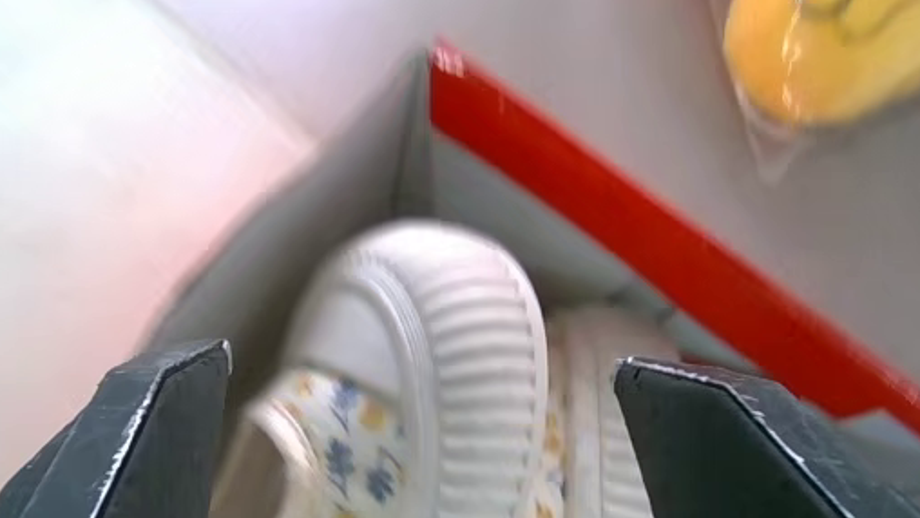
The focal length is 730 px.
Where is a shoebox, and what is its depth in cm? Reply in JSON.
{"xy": [448, 147], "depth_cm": 16.2}
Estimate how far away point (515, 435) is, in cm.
13.4
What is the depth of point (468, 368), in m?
0.137
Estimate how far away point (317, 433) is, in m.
0.139
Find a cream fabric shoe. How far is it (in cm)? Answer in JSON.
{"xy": [379, 468], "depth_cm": 13.8}
